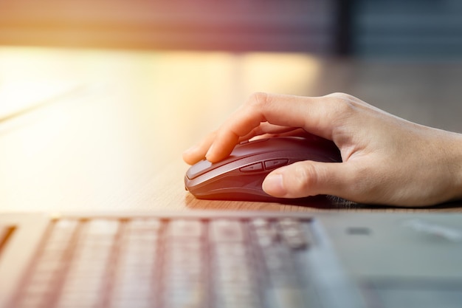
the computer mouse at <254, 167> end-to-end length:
10 cm
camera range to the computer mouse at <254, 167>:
64 cm
